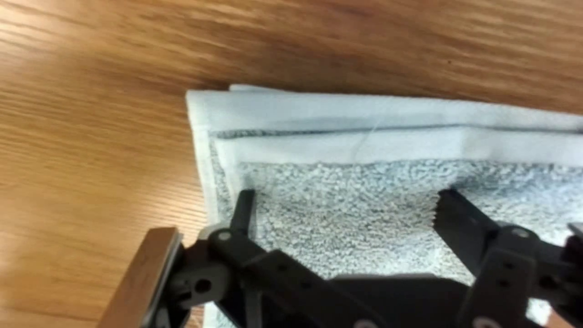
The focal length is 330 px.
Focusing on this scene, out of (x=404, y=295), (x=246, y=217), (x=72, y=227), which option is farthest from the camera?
(x=72, y=227)

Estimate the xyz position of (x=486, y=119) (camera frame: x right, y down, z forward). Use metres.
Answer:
(0.083, -0.019, 0.141)

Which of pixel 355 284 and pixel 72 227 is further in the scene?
pixel 72 227

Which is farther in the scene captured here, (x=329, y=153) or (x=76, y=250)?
(x=76, y=250)

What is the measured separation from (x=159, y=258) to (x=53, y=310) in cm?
20.7

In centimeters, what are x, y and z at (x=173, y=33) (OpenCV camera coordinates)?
(-4.8, -5.4, 13.7)

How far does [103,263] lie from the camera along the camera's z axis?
8.50 inches

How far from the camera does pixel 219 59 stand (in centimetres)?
14.1

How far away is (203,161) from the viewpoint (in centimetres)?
15.2

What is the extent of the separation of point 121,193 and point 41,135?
4.7 centimetres

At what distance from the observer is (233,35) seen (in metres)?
0.136

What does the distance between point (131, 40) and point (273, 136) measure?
0.071m

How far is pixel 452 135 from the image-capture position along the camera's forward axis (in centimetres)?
14.1

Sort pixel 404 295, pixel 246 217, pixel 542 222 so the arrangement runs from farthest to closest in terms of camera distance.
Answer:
pixel 542 222, pixel 246 217, pixel 404 295

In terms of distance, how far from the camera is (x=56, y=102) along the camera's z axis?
0.514 feet

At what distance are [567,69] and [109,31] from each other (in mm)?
187

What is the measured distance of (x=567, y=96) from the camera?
0.138 meters

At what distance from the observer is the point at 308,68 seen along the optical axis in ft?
0.472

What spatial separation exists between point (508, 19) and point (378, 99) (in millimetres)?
57

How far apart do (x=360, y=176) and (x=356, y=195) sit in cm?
1.0

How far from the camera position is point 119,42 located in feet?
0.460

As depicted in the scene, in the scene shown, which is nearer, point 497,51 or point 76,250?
point 497,51

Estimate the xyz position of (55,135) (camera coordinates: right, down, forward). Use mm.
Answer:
(-118, -15, 167)
